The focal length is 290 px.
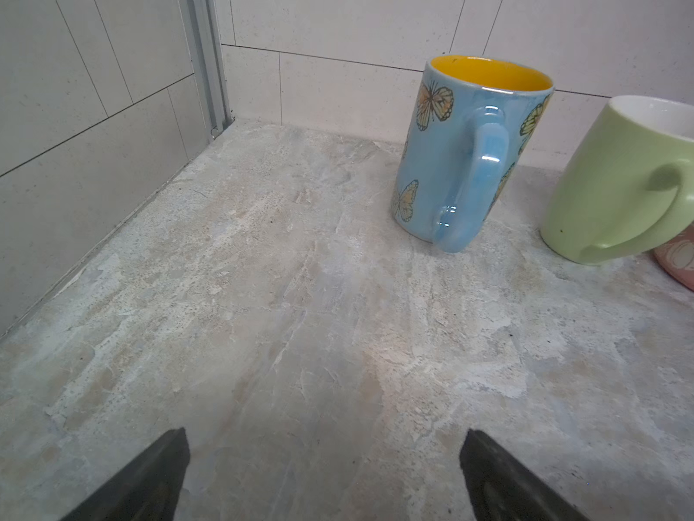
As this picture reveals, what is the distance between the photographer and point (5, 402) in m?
0.138

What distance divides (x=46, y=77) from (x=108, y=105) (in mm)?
55

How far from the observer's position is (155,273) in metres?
0.209

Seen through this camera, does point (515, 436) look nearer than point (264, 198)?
Yes

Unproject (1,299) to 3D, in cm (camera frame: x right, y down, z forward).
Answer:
(-27.3, 2.8, 20.6)

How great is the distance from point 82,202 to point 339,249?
251 millimetres

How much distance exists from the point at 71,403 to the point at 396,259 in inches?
9.09

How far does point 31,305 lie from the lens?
22.8 centimetres

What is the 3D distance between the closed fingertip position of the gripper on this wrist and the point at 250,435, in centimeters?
7.5

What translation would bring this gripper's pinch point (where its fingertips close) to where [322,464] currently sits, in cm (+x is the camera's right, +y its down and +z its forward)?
(-0.4, 4.0, 5.0)

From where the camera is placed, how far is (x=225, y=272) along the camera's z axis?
21.8cm

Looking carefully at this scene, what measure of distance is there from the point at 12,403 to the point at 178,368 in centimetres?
8.4

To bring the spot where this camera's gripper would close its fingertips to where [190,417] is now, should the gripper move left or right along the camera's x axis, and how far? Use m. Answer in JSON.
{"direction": "left", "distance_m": 0.077}

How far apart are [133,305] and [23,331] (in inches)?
2.50

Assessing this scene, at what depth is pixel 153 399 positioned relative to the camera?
0.150 m

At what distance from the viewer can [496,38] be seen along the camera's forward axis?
14.11 inches

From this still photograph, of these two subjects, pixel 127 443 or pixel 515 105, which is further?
pixel 515 105

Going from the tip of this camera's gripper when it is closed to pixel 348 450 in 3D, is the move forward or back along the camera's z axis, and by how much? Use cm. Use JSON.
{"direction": "forward", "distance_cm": 5.6}

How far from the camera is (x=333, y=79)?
1.323ft

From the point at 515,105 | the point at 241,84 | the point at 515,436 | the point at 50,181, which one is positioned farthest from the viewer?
the point at 241,84

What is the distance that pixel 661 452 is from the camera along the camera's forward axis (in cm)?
16.9

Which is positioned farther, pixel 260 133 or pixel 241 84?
pixel 241 84

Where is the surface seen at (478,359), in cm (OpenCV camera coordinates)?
(8.4, 6.1, 19.4)

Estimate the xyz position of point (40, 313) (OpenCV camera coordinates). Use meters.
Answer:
(-0.205, 0.033, 0.176)

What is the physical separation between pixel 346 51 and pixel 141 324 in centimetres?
37.4

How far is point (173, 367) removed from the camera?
163 millimetres

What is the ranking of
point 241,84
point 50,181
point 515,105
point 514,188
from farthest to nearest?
point 241,84 > point 514,188 > point 50,181 > point 515,105
